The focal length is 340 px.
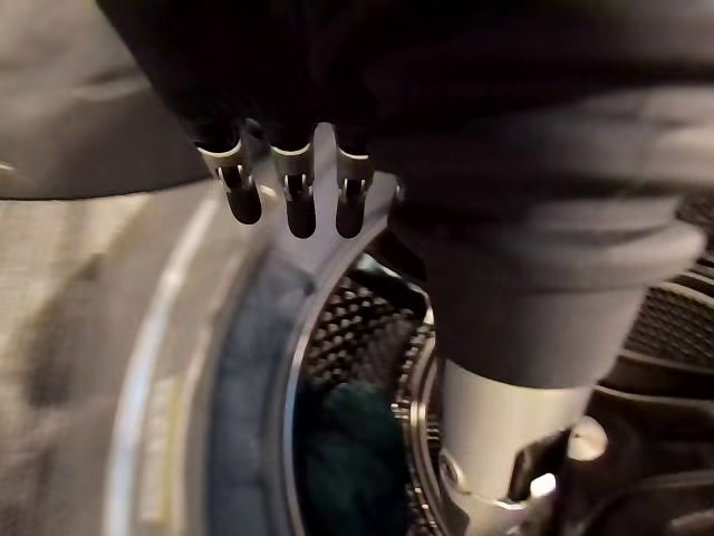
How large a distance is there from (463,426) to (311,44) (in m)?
0.109

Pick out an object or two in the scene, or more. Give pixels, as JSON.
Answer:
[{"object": "dark teal garment", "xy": [345, 447]}, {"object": "perforated drum", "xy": [357, 324]}]

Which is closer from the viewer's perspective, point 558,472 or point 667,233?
point 667,233

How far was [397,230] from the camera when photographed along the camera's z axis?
90mm

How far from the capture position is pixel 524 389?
0.092 m

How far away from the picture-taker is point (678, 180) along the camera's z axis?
0.055 metres

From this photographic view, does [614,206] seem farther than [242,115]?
No

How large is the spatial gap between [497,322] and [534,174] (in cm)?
3.8

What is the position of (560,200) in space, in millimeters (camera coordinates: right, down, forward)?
(38, -15, 64)

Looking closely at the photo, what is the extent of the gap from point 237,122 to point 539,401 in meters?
0.125

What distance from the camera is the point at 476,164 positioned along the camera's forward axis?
6.5 centimetres

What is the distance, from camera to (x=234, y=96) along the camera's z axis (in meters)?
0.076

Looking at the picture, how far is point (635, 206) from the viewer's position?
2.38 inches

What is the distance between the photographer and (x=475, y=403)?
100 millimetres

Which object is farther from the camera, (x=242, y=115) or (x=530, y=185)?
(x=242, y=115)

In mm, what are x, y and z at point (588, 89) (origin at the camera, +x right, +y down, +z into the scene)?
(34, -29, 51)

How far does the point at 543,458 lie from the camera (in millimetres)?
107

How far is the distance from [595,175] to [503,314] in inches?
1.47
